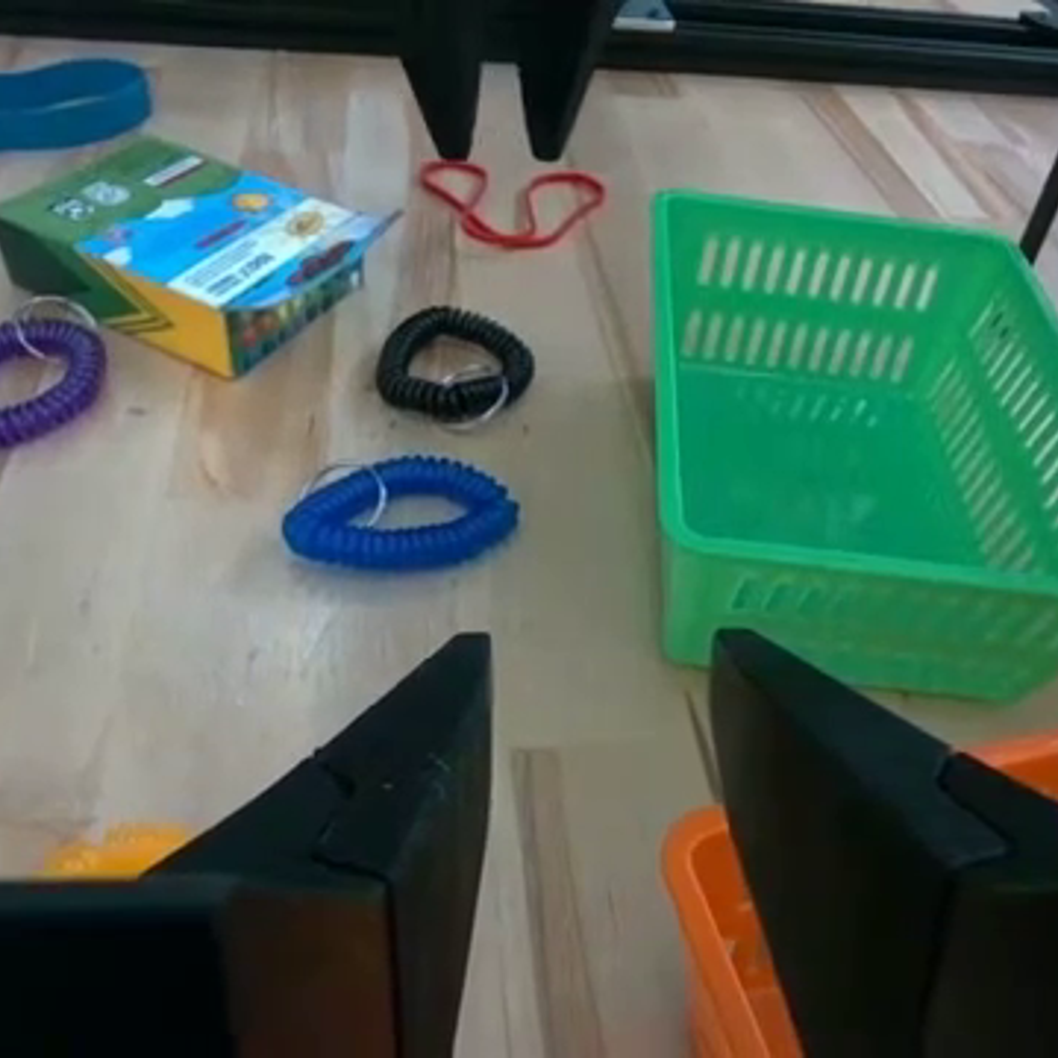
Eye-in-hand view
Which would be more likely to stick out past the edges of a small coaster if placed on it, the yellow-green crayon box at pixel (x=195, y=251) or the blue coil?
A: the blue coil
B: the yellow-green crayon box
B: the yellow-green crayon box
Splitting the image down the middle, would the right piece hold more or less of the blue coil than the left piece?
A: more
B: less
B: less
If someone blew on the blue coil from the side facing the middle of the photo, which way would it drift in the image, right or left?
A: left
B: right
A: left
